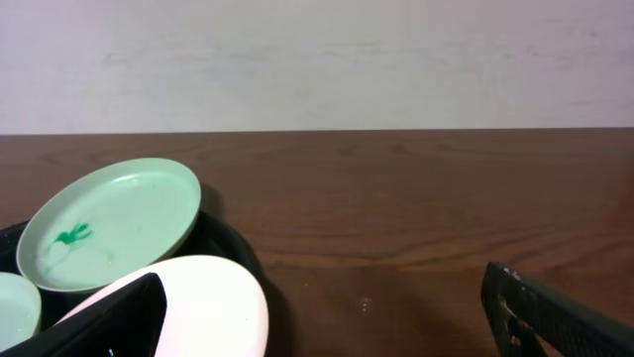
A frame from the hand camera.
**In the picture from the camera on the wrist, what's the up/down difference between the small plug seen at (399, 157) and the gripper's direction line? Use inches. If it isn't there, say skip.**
skip

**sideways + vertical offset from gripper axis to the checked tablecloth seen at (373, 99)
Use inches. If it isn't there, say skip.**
skip

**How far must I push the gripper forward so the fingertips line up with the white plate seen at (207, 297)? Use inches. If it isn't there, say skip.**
It's 5.0 inches.

